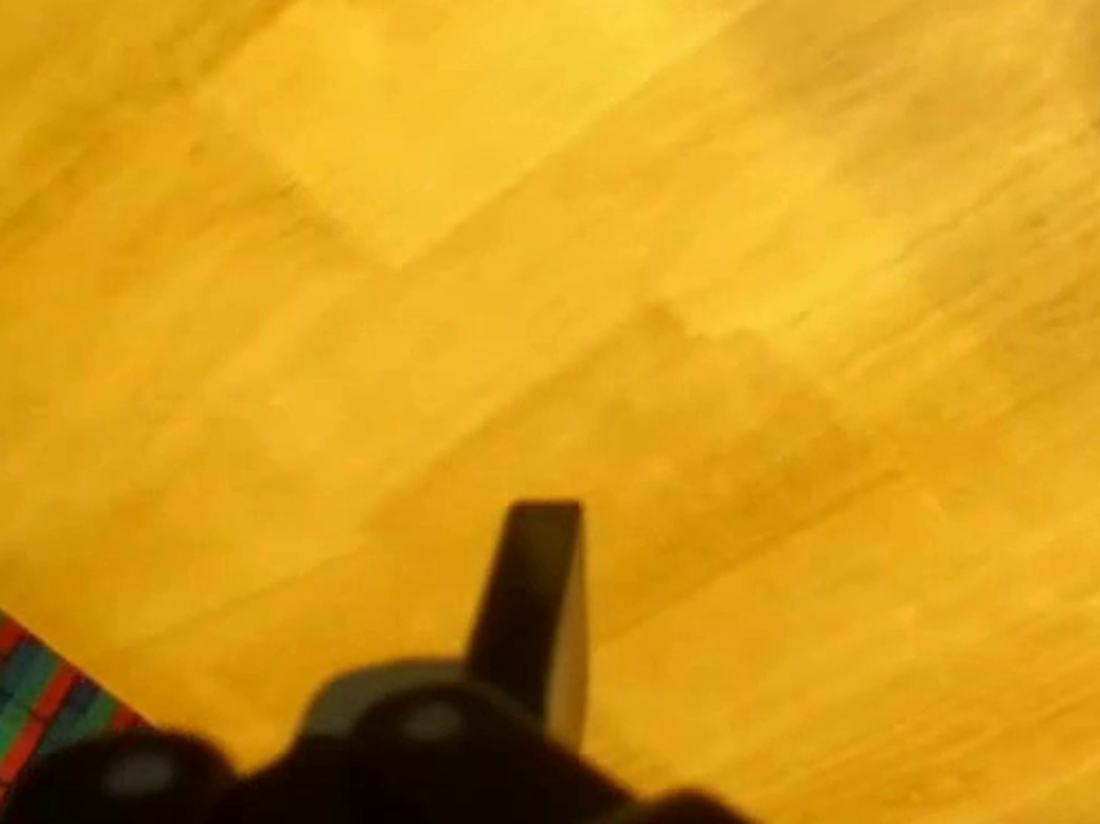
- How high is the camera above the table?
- Approx. 0.419 meters
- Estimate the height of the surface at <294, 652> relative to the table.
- Approx. 0.000 meters
